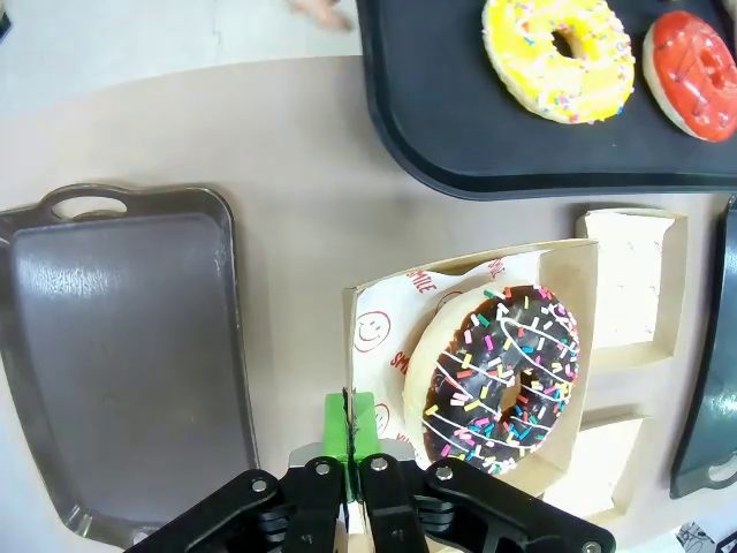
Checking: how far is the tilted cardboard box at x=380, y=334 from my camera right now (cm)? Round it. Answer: 15 cm
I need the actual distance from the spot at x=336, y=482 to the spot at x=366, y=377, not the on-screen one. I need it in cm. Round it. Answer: 6 cm
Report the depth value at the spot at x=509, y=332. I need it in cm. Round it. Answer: 15 cm
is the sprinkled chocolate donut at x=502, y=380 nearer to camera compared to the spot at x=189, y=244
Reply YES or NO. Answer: YES
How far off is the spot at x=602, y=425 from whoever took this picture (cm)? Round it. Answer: 37 cm
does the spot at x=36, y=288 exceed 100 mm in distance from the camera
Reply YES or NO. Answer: YES
